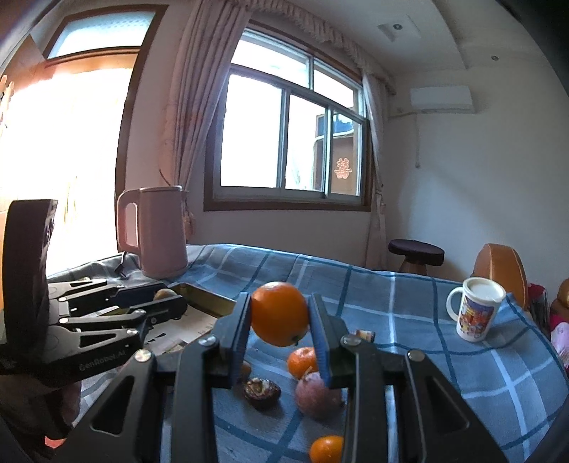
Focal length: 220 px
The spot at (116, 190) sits 93 centimeters from the camera.
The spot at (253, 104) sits 137 centimeters from the camera.
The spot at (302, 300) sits 12 centimeters from the camera.
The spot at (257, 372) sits 24 centimeters from the camera.
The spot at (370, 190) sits 230 centimeters from the camera.
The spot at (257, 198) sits 153 centimeters from the camera.
